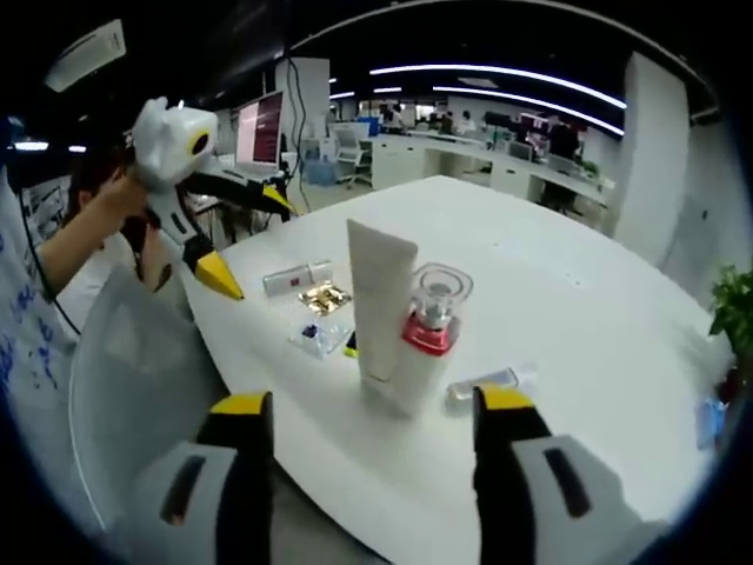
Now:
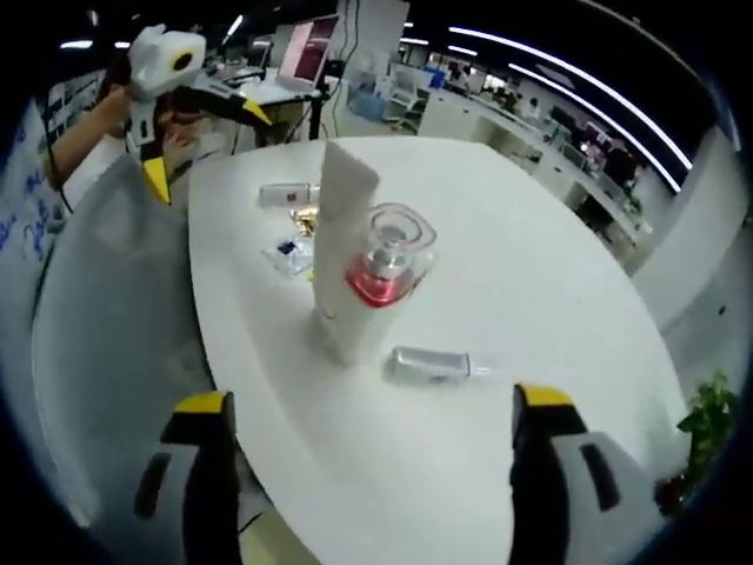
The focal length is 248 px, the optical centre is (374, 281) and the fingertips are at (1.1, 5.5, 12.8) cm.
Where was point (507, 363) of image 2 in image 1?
[547, 362]
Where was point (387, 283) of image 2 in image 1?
[441, 332]
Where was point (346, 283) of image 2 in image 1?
[404, 342]
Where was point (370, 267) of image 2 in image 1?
[425, 323]
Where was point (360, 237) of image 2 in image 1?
[412, 298]
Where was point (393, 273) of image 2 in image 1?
[446, 323]
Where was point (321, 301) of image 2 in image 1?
[370, 370]
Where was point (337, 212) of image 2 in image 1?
[374, 284]
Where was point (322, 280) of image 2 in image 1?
[370, 349]
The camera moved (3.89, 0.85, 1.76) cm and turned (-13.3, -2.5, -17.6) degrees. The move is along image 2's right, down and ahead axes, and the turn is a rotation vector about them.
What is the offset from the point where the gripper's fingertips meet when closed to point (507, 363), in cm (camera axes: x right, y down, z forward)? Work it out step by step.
Same point in image 1: (547, 362)
Lens distortion: too large to triangulate
Depth ≈ 27.4 cm
Right of the camera ≈ 17.2 cm
Down from the camera ≈ 10.6 cm
Offset = (right, down, depth) - fingertips = (17.2, 10.6, 27.4) - (1.1, 5.5, 12.8) = (16.1, 5.1, 14.6) cm
Between the fingers? no
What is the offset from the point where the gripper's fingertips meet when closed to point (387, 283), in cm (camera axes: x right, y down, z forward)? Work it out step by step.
Same point in image 1: (441, 332)
Lens distortion: small
With the camera's turn undone = (441, 332) rotated by (13.3, 2.5, 17.6) degrees = (441, 294)
Shift in x = 441 - 387 = 54 px
Pixels from centre = 441 - 374 = 67 px
Depth = (focal length * move right - pixels from centre * move ahead) / shift = (248 * 3.89 - 67 * 1.76) / 54 = (964.72 - 117.92) / 54 = 846.8 / 54 = 15.7 cm
Right of the camera = (x - centre x) * depth / focal length = (387 - 374) * 15.7 / 248 = 0.8 cm
Down from the camera = (y - centre y) * depth / focal length = (283 - 281) * 15.7 / 248 = 0.1 cm
Offset = (right, down, depth) - fingertips = (0.8, 0.1, 15.7) - (1.1, 5.5, 12.8) = (-0.3, -5.4, 2.9) cm
Between the fingers? no
